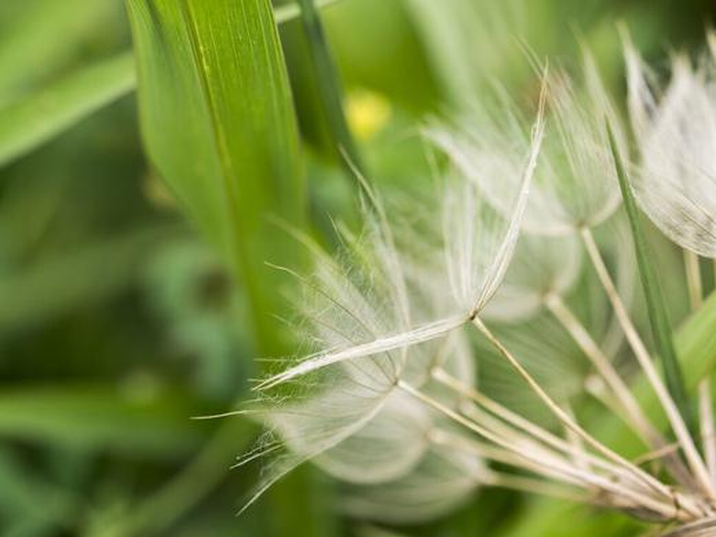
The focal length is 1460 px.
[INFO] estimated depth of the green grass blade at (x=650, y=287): 6 in
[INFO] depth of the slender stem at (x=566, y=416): 6 in
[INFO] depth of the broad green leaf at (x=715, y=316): 6 in
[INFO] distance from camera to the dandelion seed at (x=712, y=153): 7 in
